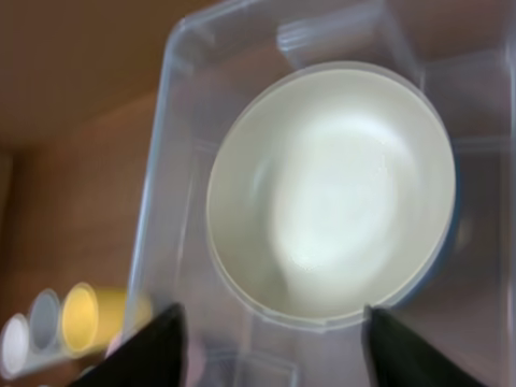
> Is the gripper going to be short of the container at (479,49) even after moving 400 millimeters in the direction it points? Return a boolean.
false
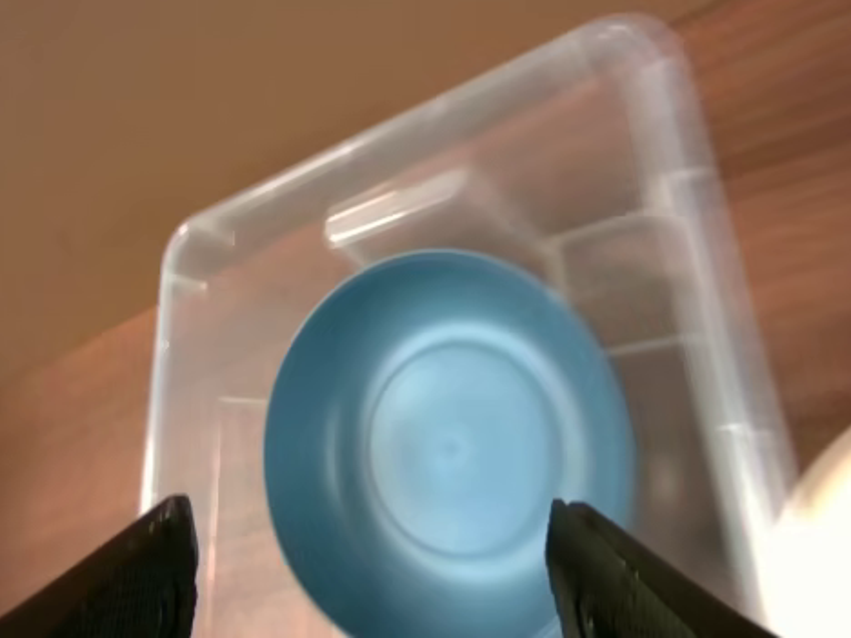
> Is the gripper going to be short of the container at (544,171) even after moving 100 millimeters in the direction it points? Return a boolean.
true
